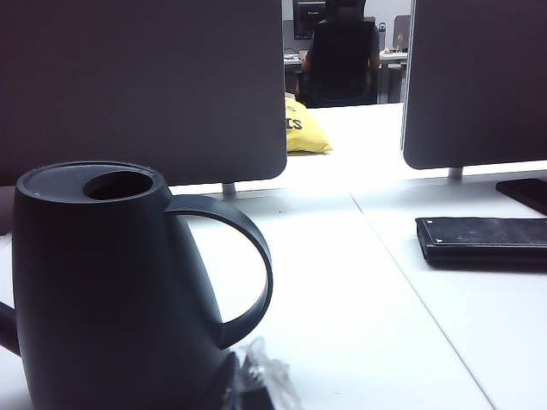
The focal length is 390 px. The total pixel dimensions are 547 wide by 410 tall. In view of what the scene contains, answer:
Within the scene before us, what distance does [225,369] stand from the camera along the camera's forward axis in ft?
1.057

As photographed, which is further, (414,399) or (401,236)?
(401,236)

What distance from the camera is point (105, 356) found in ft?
0.777

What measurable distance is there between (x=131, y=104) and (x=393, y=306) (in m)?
0.472

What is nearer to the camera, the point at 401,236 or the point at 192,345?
the point at 192,345

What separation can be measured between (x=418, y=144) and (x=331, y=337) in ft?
1.388

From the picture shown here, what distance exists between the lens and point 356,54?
312.3cm

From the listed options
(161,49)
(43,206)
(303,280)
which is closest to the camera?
(43,206)

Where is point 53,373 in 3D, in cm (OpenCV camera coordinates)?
(-13.3, 10.2, 24.0)

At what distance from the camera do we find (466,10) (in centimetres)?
57.6

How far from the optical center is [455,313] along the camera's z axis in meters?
0.371

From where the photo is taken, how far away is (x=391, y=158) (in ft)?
2.694

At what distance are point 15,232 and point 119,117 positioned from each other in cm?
42.1

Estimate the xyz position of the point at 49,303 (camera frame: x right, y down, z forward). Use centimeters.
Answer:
(-12.7, 5.6, 22.5)

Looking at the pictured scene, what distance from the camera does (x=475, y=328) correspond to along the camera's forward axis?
0.353 m

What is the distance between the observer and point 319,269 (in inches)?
17.81

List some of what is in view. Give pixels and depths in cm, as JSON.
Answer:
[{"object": "loop handle", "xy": [242, 267], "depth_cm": 46.5}, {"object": "watering can", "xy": [110, 283], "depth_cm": 22.6}]

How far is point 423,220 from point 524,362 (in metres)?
0.208
